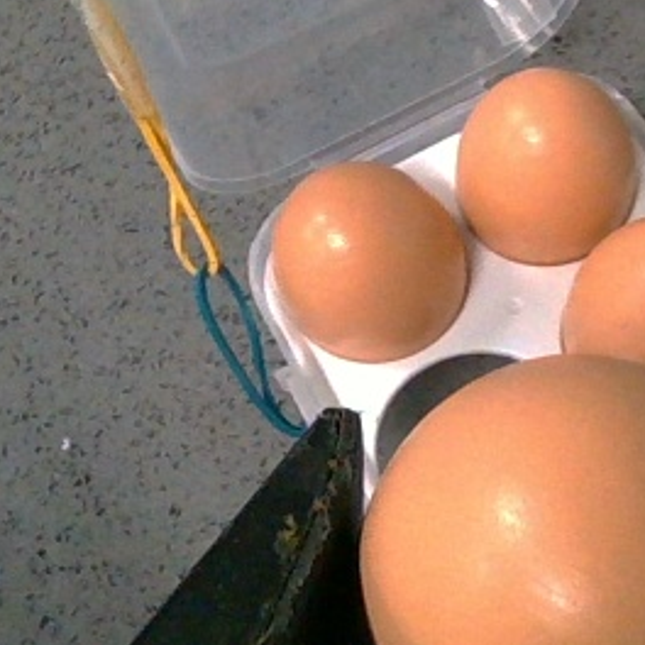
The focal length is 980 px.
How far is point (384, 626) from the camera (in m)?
0.08
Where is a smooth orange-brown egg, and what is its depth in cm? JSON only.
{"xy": [370, 250], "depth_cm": 20.1}
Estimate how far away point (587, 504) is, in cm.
7.4
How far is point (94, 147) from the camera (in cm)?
29.2
